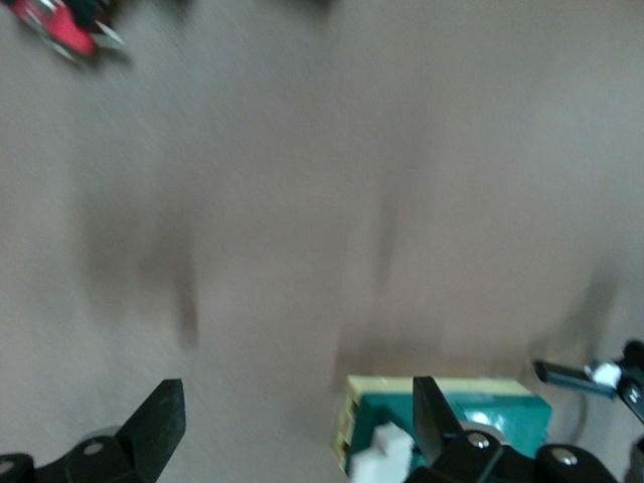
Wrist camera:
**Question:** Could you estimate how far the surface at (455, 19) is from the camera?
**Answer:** 19 cm.

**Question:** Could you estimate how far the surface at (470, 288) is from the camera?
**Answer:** 22 cm.

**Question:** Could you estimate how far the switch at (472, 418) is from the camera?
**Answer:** 20 cm.

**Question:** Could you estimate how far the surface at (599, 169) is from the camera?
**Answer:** 24 cm.

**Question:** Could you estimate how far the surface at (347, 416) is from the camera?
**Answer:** 20 cm.

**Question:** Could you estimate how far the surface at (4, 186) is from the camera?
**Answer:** 14 cm.

